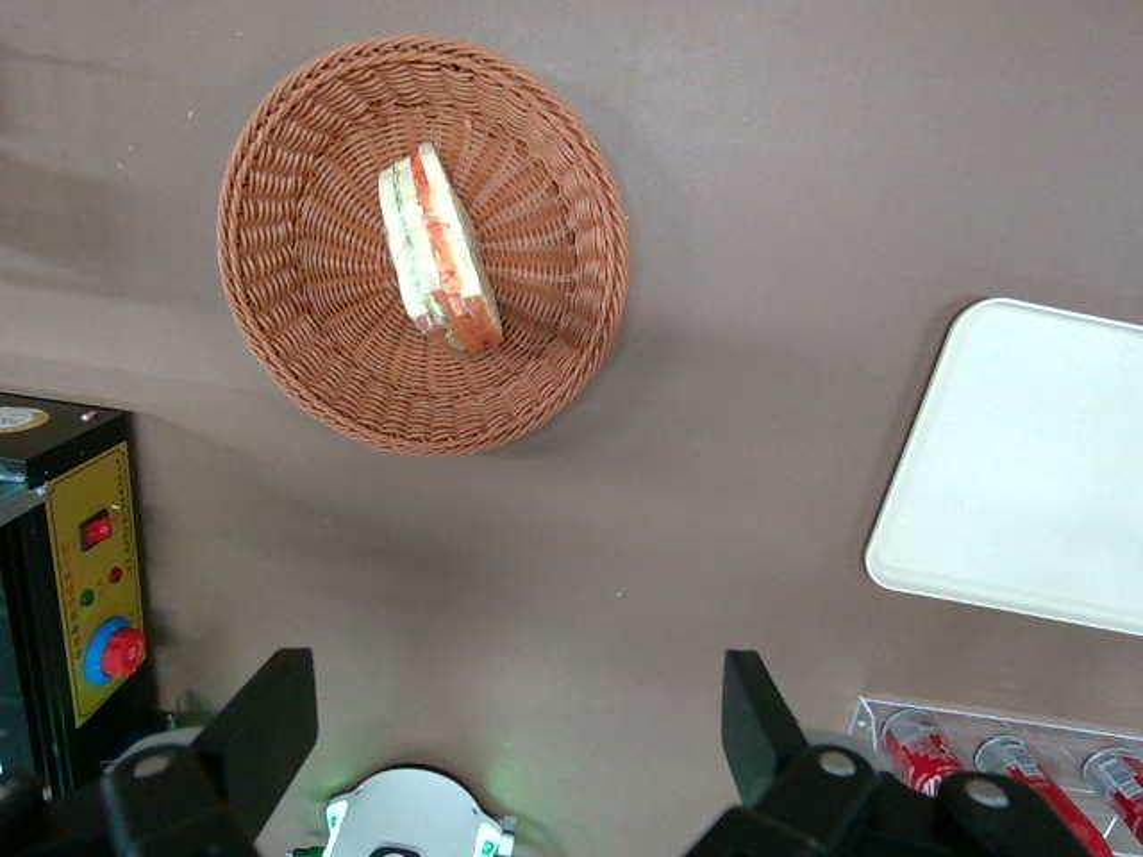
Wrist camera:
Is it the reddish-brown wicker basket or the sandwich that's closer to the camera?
the sandwich
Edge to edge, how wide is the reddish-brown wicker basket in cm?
29.1cm
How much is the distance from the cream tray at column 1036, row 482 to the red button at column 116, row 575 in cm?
80.0cm
